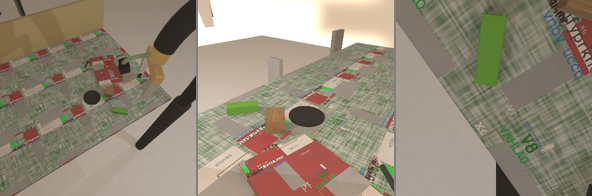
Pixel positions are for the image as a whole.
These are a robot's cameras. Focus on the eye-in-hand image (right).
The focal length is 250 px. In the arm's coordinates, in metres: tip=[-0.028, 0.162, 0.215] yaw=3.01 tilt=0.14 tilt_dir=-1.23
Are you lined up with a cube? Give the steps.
Cube: at (588, 3)
Going straight down, the gripper lands at: (488, 86)
Offset right in the image ≈ 0.097 m
Offset up in the image ≈ 0.095 m
Image right, in the arm's axes = (cos(yaw), sin(yaw)) = (cos(3.01), sin(3.01)) = (-0.991, 0.131)
Image up, in the arm's axes = (-sin(yaw), cos(yaw)) = (-0.131, -0.991)
Move = offset right * image right + offset up * image up = 0.097 * (-0.991, 0.131) + 0.095 * (-0.131, -0.991) = (-0.109, -0.081) m
New position = tip + move = (-0.028, 0.162) + (-0.109, -0.081) = (-0.137, 0.081) m
Length of the move = sqrt((-0.109)^2 + (-0.081)^2) = 0.136 m
Lined up (within 0.02 m)? 0.136 >= 0.02, so no
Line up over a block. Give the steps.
Block: at (489, 48)
Going straight down, the gripper lands at: (488, 86)
Offset right in the image ≈ 0.002 m
Offset up in the image ≈ 0.050 m
Image right, in the arm's axes = (cos(yaw), sin(yaw)) = (cos(3.01), sin(3.01)) = (-0.991, 0.131)
Image up, in the arm's axes = (-sin(yaw), cos(yaw)) = (-0.131, -0.991)
Move = offset right * image right + offset up * image up = 0.002 * (-0.991, 0.131) + 0.050 * (-0.131, -0.991) = (-0.009, -0.049) m
New position = tip + move = (-0.028, 0.162) + (-0.009, -0.049) = (-0.037, 0.113) m
Length of the move = sqrt((-0.009)^2 + (-0.049)^2) = 0.050 m
Lined up already (within 0.02 m)? 0.050 >= 0.02, so no
